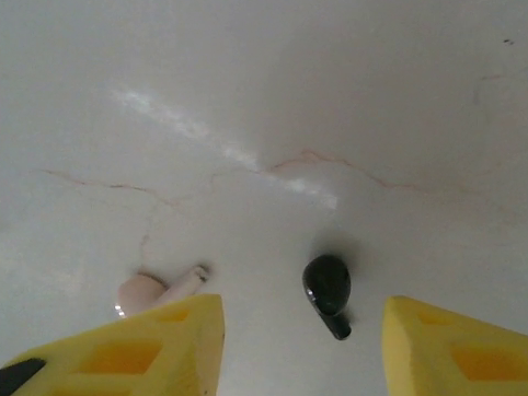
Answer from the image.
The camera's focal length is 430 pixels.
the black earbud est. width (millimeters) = 11
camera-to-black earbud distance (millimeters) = 116
